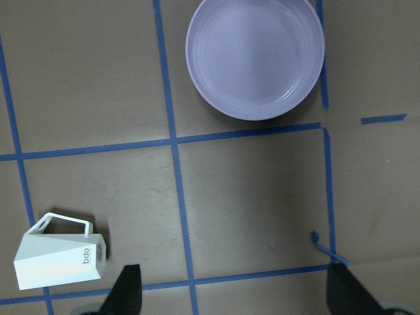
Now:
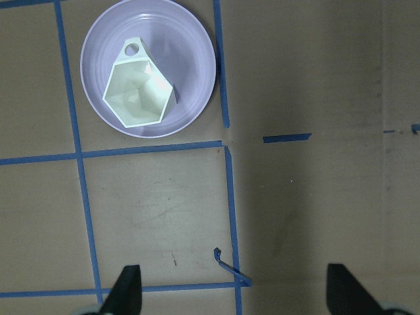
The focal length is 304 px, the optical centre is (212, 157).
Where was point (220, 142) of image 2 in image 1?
[319, 124]
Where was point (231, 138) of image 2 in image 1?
[330, 121]
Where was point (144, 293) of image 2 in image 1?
[237, 281]
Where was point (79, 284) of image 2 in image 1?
[170, 276]
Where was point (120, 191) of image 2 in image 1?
[216, 177]
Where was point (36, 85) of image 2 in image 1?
[130, 69]
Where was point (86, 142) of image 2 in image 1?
[181, 127]
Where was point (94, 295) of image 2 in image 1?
[187, 287]
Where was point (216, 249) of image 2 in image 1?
[313, 232]
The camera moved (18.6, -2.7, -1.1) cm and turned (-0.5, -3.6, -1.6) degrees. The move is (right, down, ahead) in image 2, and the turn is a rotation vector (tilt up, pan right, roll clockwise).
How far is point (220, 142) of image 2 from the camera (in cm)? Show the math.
Same point in image 1: (319, 124)
Lens distortion: small
Without the rotation = (319, 124) rotated by (0.5, 3.6, 1.6) degrees = (342, 124)
Disparity in x = 342 - 220 = 122 px
Pixels from centre = 342 - 212 = 130 px
Depth = (focal length * move right - pixels from centre * move ahead) / disparity = (304 * 18.6 - 130 * (-1.1)) / 122 = (5654.4 - (-143)) / 122 = 5797.4 / 122 = 47.5 cm
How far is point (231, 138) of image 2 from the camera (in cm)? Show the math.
Same point in image 1: (330, 121)
Lens distortion: small
Without the rotation = (330, 121) rotated by (0.5, 3.6, 1.6) degrees = (354, 121)
Disparity in x = 354 - 231 = 123 px
Pixels from centre = 354 - 212 = 142 px
Depth = (focal length * move right - pixels from centre * move ahead) / disparity = (304 * 18.6 - 142 * (-1.1)) / 123 = (5654.4 - (-156.2)) / 123 = 5810.6 / 123 = 47.2 cm
